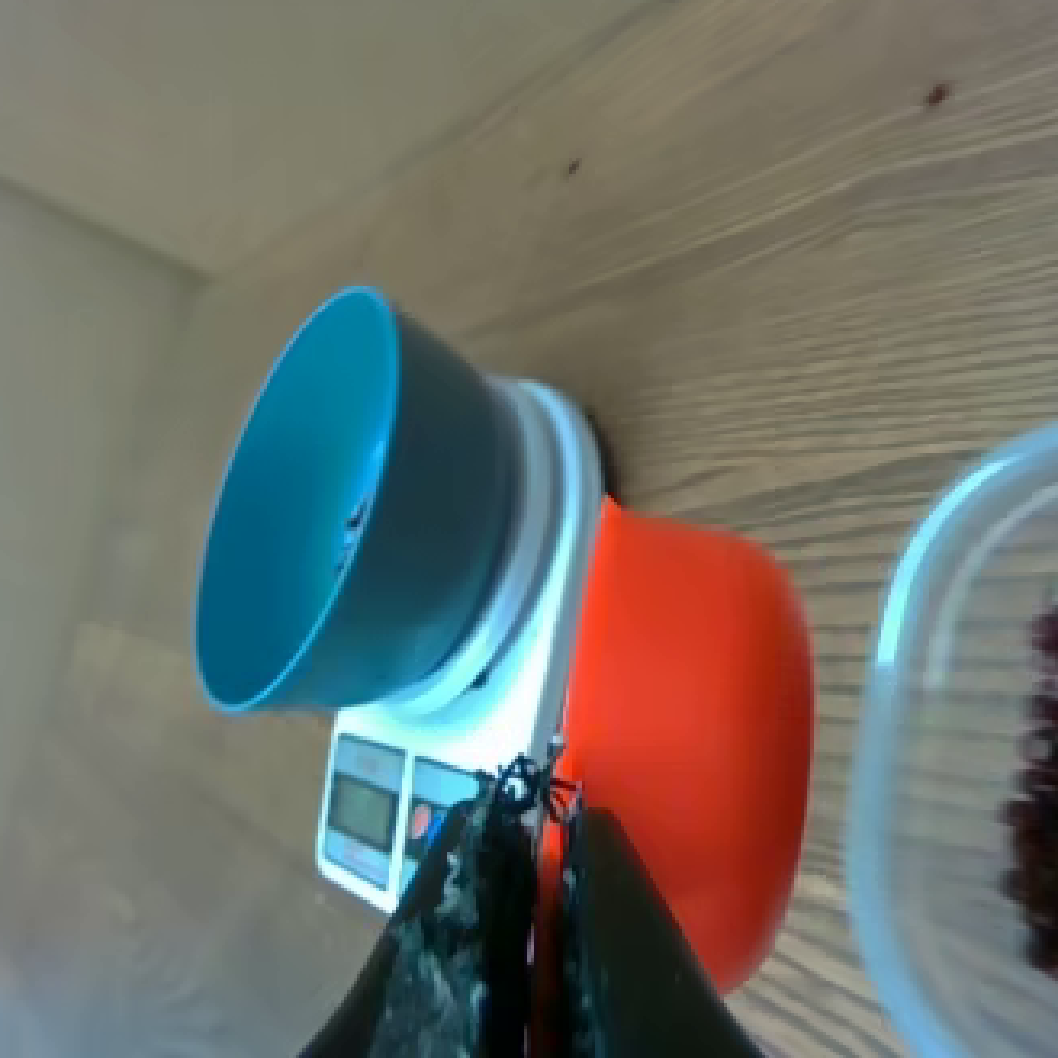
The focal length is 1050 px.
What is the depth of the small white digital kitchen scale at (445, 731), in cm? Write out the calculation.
Real size ≈ 21.3 cm
Opposite edges: (366, 898), (584, 422)
Size in the image = √((584 - 366)² + (898 - 422)²) = 524 px
Depth = focal length · real size / size in the image = 1050 · 21.3 / 524 = 42.7 cm
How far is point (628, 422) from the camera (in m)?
0.41
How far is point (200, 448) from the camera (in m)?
0.92
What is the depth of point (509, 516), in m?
0.38
